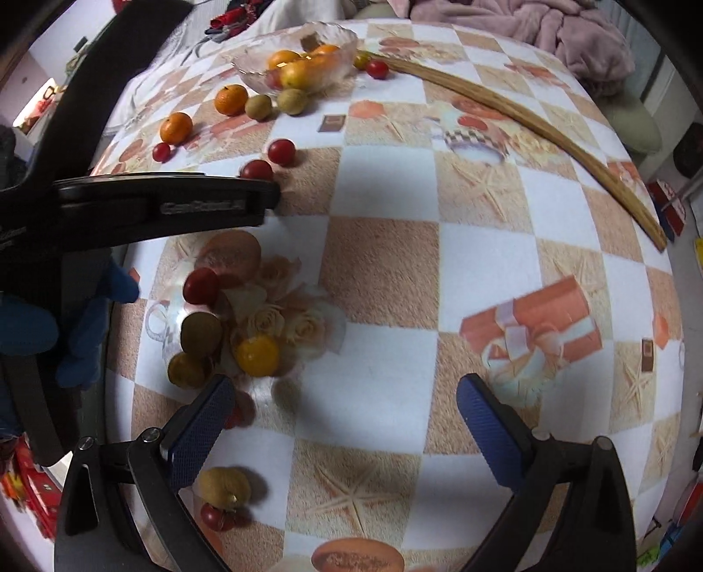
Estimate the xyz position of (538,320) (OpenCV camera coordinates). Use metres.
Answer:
(0.109, 0.011, 0.124)

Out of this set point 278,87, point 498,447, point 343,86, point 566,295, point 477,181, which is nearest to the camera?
point 498,447

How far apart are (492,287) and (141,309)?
240 millimetres

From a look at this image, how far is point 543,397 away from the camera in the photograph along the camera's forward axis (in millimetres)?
112

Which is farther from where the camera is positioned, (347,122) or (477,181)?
(347,122)

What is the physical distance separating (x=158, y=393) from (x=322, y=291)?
0.133 m

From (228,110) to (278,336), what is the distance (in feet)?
0.767

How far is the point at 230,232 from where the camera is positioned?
0.168 meters

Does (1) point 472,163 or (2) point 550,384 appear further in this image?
(1) point 472,163

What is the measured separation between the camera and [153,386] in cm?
14.6

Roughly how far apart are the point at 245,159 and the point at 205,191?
130 millimetres

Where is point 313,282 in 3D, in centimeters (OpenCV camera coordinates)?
(-1.7, -1.0, 14.9)

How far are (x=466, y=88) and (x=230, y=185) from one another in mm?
232

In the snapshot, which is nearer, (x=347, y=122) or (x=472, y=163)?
(x=472, y=163)

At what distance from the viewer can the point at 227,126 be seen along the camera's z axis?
21.0 cm

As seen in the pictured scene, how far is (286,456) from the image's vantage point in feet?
0.407

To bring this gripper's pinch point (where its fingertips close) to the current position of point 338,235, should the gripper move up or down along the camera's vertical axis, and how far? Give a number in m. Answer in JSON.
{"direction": "up", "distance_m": 0.074}

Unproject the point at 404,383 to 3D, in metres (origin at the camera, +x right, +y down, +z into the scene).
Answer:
(0.029, 0.041, 0.127)

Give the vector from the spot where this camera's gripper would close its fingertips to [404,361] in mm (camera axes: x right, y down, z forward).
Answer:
(29, -6, 1)

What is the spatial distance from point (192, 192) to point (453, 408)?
148 mm

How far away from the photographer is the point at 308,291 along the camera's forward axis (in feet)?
0.485

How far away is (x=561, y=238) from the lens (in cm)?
13.4

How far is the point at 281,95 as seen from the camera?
7.06 inches

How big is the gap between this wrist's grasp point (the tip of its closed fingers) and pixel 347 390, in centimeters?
0.9

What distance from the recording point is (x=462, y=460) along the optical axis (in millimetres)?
111

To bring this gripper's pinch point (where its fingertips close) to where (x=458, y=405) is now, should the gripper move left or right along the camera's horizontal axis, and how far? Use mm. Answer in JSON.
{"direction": "right", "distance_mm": 52}

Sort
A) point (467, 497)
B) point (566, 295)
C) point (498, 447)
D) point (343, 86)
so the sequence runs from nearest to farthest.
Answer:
point (498, 447)
point (467, 497)
point (566, 295)
point (343, 86)
